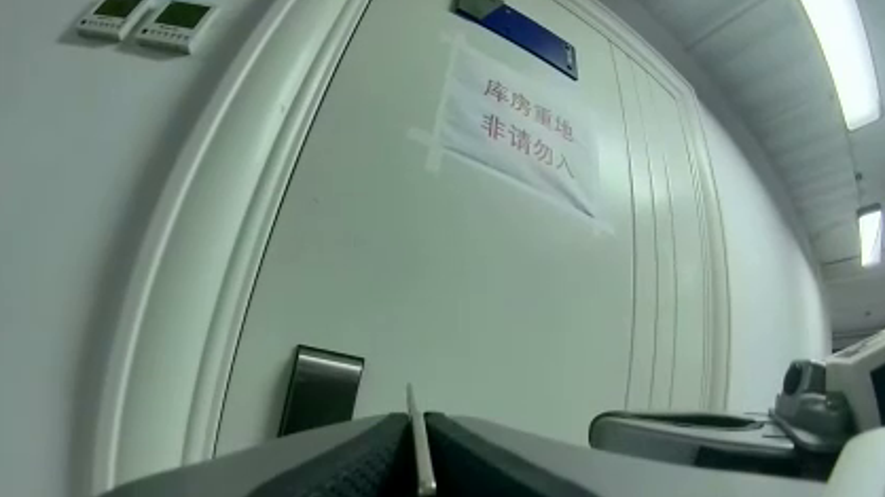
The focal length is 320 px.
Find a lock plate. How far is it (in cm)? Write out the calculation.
Pixel: (322, 390)
Edge pixels: (288, 389), (355, 403)
Apparent span = sqrt((355 - 288)**2 + (403 - 389)**2) = 68 px
True span ~ 6.6 cm
Depth = focal length * true span / apparent span = 320 * 6.6 / 68 = 31.1 cm
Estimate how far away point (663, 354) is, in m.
0.492
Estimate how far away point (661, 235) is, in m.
0.553
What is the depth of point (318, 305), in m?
0.318
